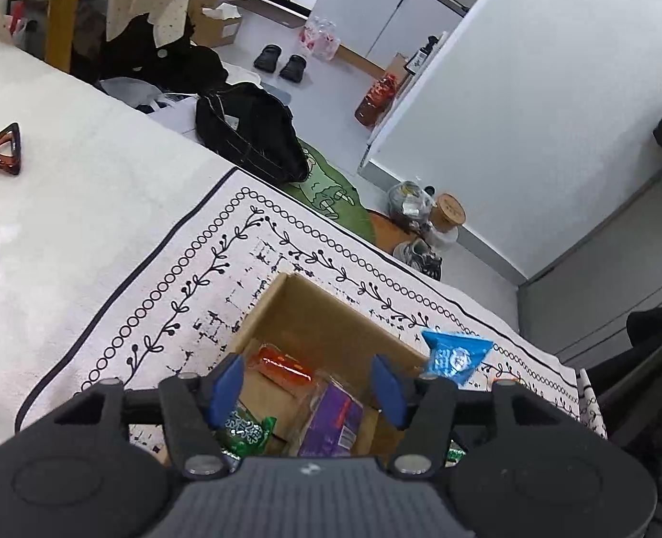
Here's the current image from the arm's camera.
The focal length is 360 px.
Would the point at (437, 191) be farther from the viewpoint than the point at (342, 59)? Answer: no
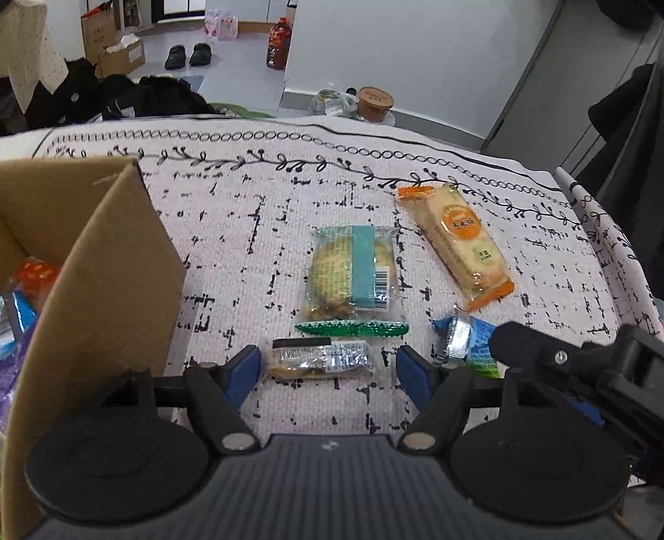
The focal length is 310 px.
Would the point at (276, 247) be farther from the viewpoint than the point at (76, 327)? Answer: yes
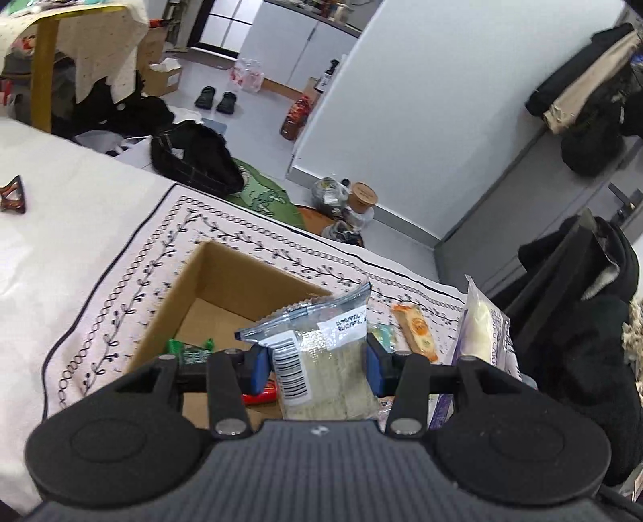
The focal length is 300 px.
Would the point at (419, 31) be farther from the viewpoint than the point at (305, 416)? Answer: yes
